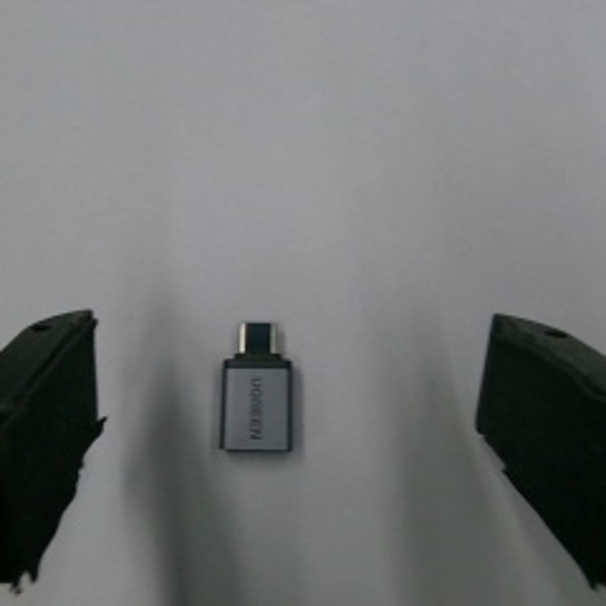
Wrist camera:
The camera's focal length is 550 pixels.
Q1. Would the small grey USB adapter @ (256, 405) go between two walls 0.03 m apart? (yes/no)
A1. Yes.

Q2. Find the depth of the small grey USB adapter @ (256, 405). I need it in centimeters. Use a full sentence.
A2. From the viewpoint of this photo, the small grey USB adapter @ (256, 405) is 11.1 cm away.

